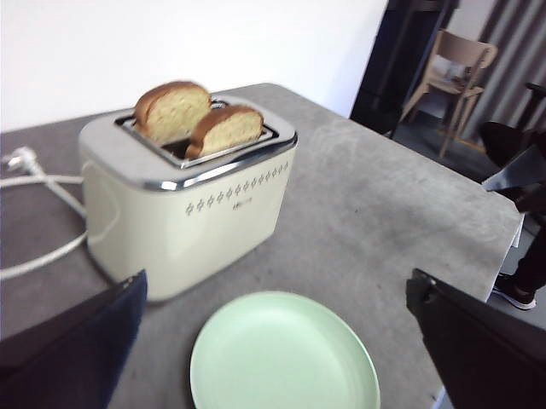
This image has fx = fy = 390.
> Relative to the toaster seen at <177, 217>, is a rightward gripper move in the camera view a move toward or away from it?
away from
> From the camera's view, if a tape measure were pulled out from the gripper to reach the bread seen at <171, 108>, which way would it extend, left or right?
left
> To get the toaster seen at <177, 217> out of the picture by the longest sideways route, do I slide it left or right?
right
